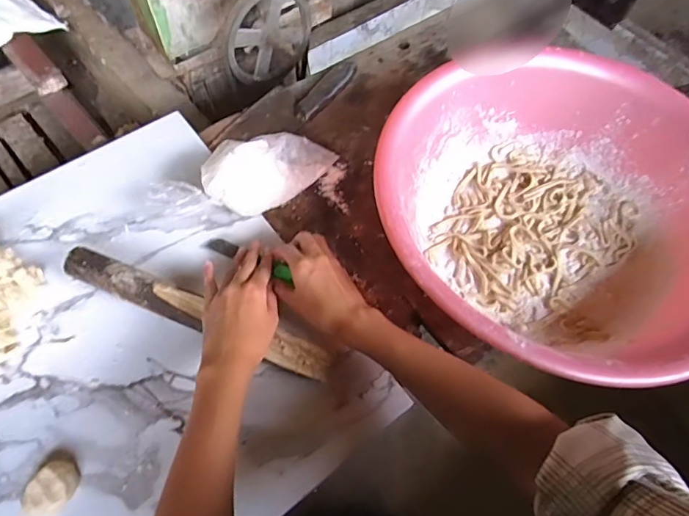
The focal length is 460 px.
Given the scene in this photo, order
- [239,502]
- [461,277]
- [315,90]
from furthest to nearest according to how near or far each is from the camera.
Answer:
[315,90] > [461,277] > [239,502]

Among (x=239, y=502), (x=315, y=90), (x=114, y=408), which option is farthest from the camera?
(x=315, y=90)

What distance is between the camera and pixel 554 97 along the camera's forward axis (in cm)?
60.2

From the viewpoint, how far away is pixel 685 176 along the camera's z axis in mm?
539

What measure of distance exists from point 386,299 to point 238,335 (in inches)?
7.48

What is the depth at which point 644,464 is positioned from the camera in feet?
0.922

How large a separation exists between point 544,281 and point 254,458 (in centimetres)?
37.7

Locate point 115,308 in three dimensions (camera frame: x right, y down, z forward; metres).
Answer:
(-0.248, 0.056, 0.519)

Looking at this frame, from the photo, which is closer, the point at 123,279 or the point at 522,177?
the point at 123,279

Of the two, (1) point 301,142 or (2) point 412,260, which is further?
(1) point 301,142

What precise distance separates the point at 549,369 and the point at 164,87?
0.893 meters

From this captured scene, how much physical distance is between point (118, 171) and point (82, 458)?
0.337 m

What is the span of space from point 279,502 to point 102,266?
30.6 cm

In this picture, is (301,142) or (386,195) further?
(301,142)

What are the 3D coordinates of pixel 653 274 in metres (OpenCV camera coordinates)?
(0.370, 0.020, 0.533)

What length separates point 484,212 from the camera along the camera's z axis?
585 mm

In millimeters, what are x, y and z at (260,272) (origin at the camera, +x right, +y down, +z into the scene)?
(-85, 15, 481)

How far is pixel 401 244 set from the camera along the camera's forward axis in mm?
438

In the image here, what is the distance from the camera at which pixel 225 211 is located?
58.3cm

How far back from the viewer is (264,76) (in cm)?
100.2

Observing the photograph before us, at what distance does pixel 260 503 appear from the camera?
430 mm

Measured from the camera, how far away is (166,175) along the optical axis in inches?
23.81

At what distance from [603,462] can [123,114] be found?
1203 millimetres
